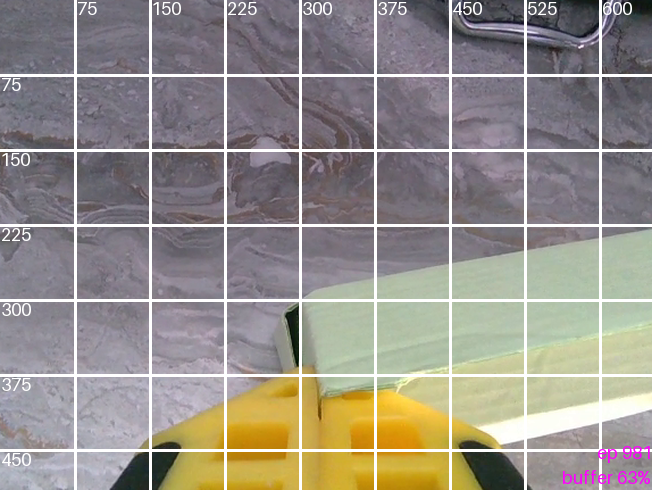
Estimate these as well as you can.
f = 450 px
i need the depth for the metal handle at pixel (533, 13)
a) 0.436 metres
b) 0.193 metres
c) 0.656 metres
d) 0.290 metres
d

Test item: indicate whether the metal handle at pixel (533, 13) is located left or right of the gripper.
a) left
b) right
b

